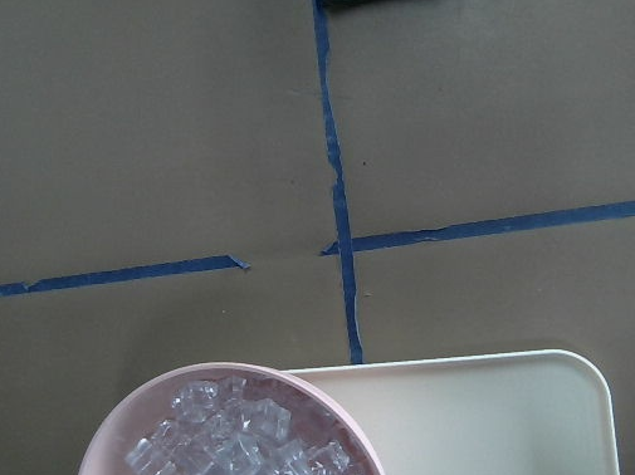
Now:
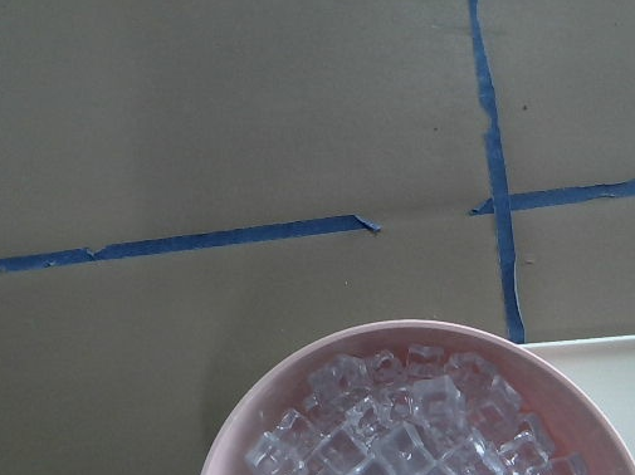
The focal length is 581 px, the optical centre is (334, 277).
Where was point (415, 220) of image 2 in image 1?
[277, 260]
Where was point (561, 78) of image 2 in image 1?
[394, 138]
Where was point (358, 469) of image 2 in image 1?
[206, 469]
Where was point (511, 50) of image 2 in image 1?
[353, 114]
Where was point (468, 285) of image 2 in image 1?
[319, 314]
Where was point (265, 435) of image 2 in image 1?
[144, 440]
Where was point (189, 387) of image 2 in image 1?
[105, 395]
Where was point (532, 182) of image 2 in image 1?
[370, 228]
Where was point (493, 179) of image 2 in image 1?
[338, 225]
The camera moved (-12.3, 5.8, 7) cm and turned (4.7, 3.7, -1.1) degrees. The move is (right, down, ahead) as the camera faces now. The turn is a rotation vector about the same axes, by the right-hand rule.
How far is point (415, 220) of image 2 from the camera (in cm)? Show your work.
Same point in image 1: (277, 260)
Lens distortion: small
Corrected for the turn = (277, 260) rotated by (-4.7, -3.7, 1.1) degrees = (239, 306)
Parallax in x = 239 - 415 = -176 px
Pixels from centre = 239 - 334 = -95 px
Depth = (focal length * move right - pixels from centre * move ahead) / parallax = (581 * (-12.3) - (-95) * 7) / (-176) = (-7146.3 - (-665)) / (-176) = -6481.3 / (-176) = 36.8 cm
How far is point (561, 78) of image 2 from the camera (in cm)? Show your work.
Same point in image 1: (394, 138)
Lens distortion: small
Corrected for the turn = (394, 138) rotated by (-4.7, -3.7, 1.1) degrees = (358, 189)
Parallax in x = 358 - 561 = -203 px
Pixels from centre = 358 - 334 = 24 px
Depth = (focal length * move right - pixels from centre * move ahead) / parallax = (581 * (-12.3) - 24 * 7) / (-203) = (-7146.3 - 168) / (-203) = -7314.3 / (-203) = 36.0 cm
